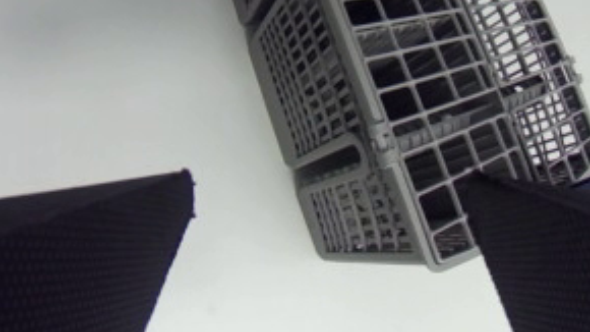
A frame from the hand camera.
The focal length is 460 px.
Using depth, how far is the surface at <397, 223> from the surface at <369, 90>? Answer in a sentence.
The surface at <369, 90> lies at a distance from the surface at <397, 223> of about 5.7 cm.

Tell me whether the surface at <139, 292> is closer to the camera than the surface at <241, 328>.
Yes

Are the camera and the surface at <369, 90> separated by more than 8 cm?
Yes

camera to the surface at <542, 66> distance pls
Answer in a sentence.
In camera coordinates, the surface at <542, 66> has a depth of 23.2 cm.

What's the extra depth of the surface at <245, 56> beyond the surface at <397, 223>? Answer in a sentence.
Seen from the camera, the surface at <245, 56> lies further off than the surface at <397, 223> by about 10.4 cm.

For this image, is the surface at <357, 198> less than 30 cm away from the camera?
Yes

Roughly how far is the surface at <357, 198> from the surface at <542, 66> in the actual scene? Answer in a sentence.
Measured in 3D, the distance from the surface at <357, 198> to the surface at <542, 66> is 13.1 cm.

